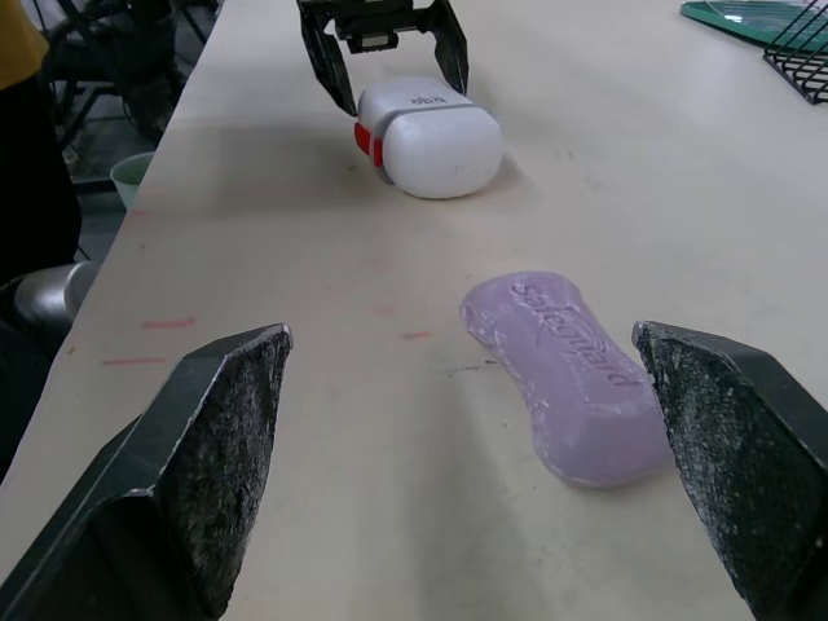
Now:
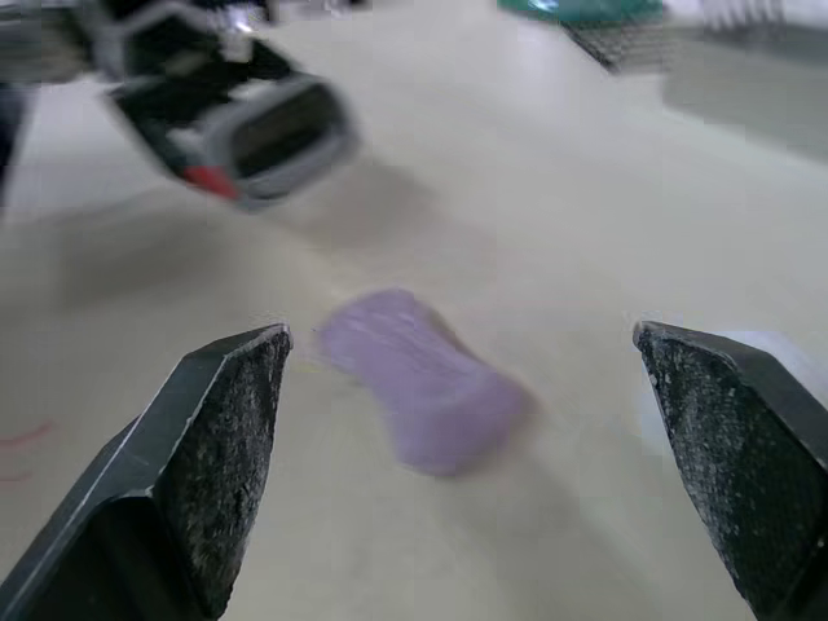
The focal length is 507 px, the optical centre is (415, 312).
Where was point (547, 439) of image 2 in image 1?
hidden
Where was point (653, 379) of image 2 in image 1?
on the gripper
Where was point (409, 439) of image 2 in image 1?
[563, 439]
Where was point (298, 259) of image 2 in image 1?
[448, 219]
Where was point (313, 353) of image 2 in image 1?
[460, 319]
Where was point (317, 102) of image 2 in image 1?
moved
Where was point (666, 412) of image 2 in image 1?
on the gripper
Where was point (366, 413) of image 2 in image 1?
[516, 397]
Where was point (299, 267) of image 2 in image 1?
[449, 227]
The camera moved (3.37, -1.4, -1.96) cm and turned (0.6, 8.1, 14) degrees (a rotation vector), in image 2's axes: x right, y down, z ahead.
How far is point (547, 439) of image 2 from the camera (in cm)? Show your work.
Same point in image 1: hidden, so can't triangulate
Depth by eye ~ 17.8 cm
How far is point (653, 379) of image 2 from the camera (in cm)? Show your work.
Same point in image 1: it moves with the camera, so can't triangulate
Depth by eye ~ 9.8 cm
